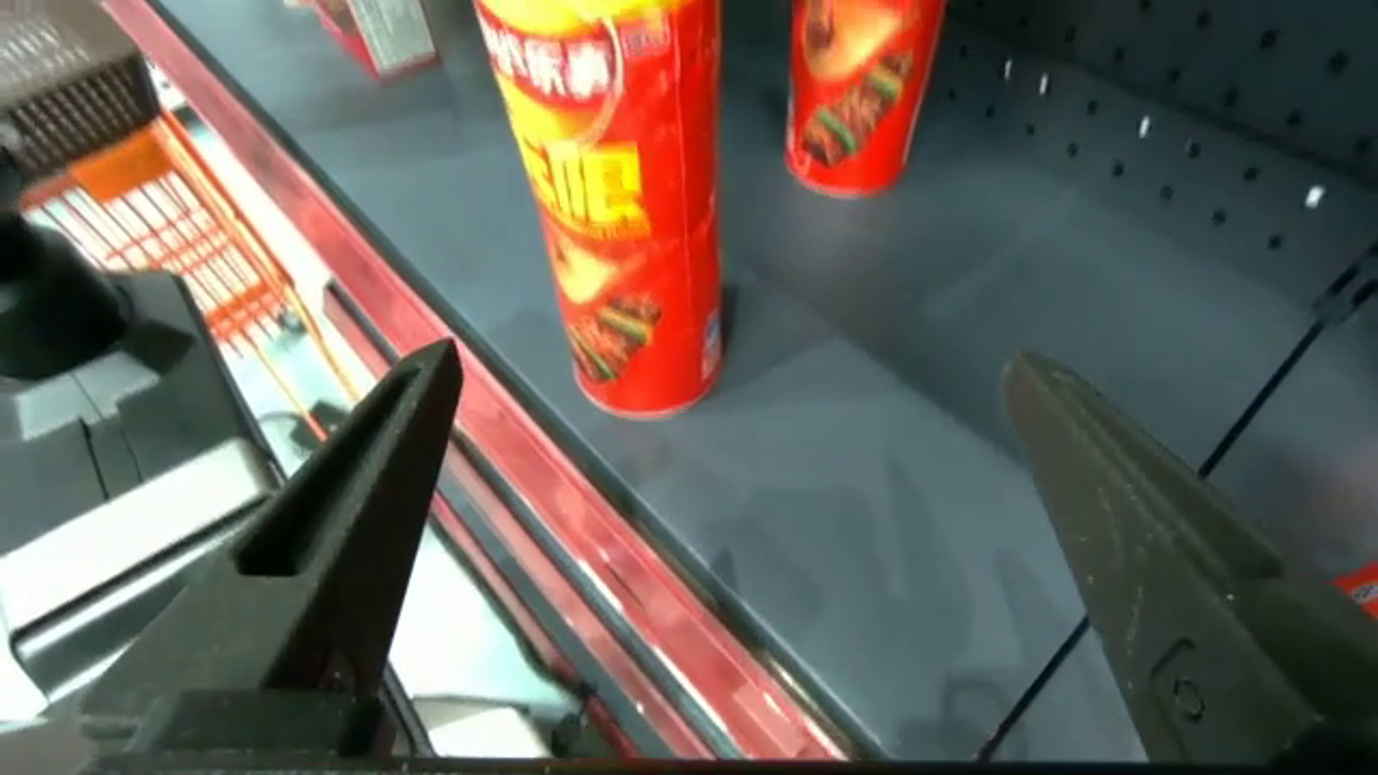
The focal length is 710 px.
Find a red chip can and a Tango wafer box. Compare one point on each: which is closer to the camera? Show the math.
Red chip can: at (864, 44), depth ~ 32.8 cm
Tango wafer box: at (606, 63), depth ~ 18.5 cm
Compare the depths: 18.5 < 32.8
Closer to the camera: Tango wafer box
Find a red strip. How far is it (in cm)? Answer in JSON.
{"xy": [771, 730], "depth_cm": 24.8}
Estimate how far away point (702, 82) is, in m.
0.203
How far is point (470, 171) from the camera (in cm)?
43.2
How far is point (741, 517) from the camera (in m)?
0.278
